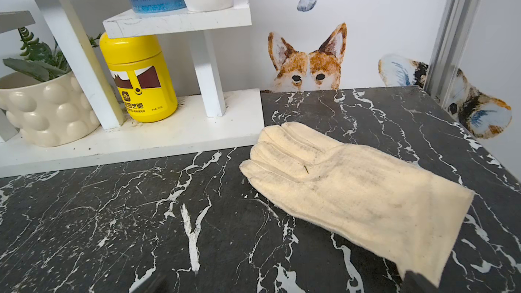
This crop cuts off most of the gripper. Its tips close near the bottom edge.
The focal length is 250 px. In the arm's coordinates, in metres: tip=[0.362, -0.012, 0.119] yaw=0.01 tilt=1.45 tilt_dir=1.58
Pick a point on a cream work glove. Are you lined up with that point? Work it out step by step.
Cream work glove: pixel (357, 196)
Where the gripper would land if it went straight down: below the picture
Error right in the picture ≈ 0.065 m
Error up in the picture ≈ 0.131 m
Picture right, in the arm's axes = (cos(yaw), sin(yaw)) = (cos(0.01), sin(0.01)) = (1.000, 0.010)
Picture up, in the arm's axes = (-sin(yaw), cos(yaw)) = (-0.010, 1.000)
Move = error right · picture right + error up · picture up = 0.065 · (1.000, 0.010) + 0.131 · (-0.010, 1.000) = (0.064, 0.132) m
Target = tip + move = (0.362, -0.012) + (0.064, 0.132) = (0.426, 0.120) m
Distance to move = √(0.064² + 0.132²) = 0.147 m
Lined up (within 0.02 m)? 0.147 ≥ 0.02, so no
